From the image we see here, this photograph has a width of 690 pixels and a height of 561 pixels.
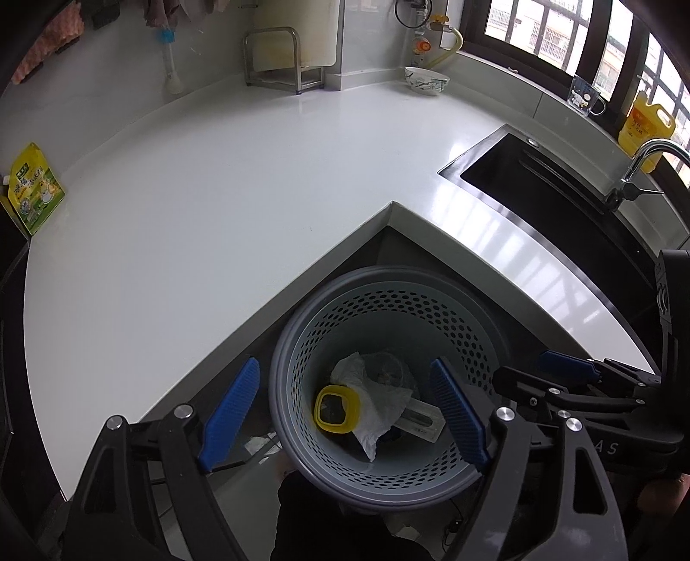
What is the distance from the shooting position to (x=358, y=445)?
0.359 meters

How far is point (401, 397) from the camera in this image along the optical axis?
381 mm

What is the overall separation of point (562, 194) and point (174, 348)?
76.7cm

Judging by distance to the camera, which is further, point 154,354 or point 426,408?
point 426,408

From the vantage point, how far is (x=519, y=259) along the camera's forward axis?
0.240 m

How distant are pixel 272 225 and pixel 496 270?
0.730 feet

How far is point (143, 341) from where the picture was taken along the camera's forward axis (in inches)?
6.76

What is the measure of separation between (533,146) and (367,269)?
0.552 metres

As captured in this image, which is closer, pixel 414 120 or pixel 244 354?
pixel 244 354

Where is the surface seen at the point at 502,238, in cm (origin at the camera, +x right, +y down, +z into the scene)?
(17.5, -5.6, 25.4)

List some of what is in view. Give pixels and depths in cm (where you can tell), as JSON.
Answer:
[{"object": "bowl", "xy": [427, 80], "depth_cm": 46.4}, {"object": "grey perforated trash basket", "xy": [301, 345], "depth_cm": 28.7}, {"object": "metal rack", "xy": [280, 60]}, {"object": "yellow-green pouch", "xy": [35, 190]}, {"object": "faucet", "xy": [636, 165]}, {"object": "black sink", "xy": [560, 194], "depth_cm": 45.2}]

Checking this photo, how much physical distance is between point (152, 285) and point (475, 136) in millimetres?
558

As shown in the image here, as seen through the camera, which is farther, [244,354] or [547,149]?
[547,149]

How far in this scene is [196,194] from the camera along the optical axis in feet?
0.871

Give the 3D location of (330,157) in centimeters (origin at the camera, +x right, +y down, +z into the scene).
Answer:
(-1.9, -16.8, 30.8)

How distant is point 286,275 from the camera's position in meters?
0.213

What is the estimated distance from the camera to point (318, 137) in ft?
1.116

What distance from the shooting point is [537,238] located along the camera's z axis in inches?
10.28
